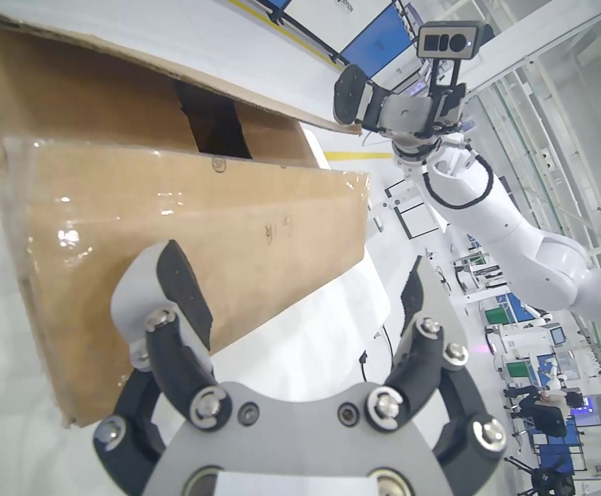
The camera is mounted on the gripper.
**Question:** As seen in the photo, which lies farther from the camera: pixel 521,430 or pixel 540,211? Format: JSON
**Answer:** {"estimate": "pixel 540,211"}

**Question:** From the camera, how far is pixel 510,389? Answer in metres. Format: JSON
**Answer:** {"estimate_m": 4.56}

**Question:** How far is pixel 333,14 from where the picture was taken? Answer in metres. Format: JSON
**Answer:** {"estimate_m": 2.53}

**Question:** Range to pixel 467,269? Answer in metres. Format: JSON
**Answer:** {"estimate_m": 4.54}

